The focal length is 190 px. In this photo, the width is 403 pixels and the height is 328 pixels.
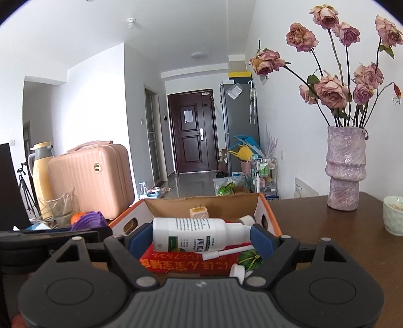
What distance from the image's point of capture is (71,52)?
200.0 centimetres

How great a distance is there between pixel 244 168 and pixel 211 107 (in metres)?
2.596

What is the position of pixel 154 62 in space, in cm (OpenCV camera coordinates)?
(-105.3, -264.7, 345.8)

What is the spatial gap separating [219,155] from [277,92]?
10.669 feet

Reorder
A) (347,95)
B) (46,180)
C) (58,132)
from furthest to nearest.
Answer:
1. (58,132)
2. (46,180)
3. (347,95)

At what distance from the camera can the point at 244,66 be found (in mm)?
3175

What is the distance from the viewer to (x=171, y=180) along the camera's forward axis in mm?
4502

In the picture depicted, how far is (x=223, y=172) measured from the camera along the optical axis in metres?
4.285

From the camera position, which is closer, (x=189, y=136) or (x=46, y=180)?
(x=46, y=180)

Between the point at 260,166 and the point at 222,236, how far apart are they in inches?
73.84

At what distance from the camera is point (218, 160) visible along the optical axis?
490.7 cm

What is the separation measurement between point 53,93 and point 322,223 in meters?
4.451

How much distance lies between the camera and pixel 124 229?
0.406 m

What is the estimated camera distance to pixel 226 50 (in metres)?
3.130

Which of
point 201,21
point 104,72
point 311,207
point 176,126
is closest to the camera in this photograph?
point 311,207

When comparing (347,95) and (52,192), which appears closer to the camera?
(347,95)

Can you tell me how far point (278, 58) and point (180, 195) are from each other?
3143 mm

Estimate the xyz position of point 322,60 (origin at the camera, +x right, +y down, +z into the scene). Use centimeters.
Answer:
(65.2, -65.9, 69.3)

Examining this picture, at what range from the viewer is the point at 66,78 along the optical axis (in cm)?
251.0

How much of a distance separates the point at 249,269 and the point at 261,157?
2164 mm

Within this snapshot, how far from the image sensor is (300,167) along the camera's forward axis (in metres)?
1.337

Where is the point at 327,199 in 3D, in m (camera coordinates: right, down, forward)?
(0.404, 0.056, 0.504)

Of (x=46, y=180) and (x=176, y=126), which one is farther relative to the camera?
(x=176, y=126)
